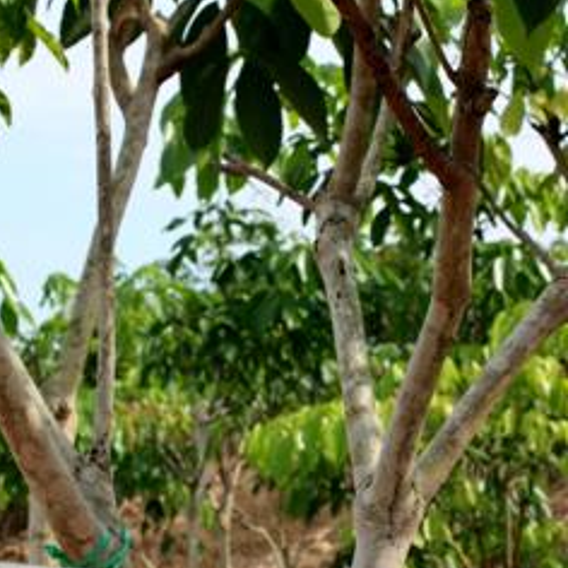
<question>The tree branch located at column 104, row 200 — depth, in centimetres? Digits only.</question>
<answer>231</answer>
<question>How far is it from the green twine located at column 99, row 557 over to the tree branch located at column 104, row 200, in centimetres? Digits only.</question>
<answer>47</answer>
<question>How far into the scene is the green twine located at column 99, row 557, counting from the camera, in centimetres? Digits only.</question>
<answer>201</answer>
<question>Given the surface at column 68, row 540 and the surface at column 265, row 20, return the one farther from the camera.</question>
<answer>surface at column 265, row 20</answer>
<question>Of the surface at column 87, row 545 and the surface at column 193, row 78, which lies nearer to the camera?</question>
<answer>surface at column 87, row 545</answer>
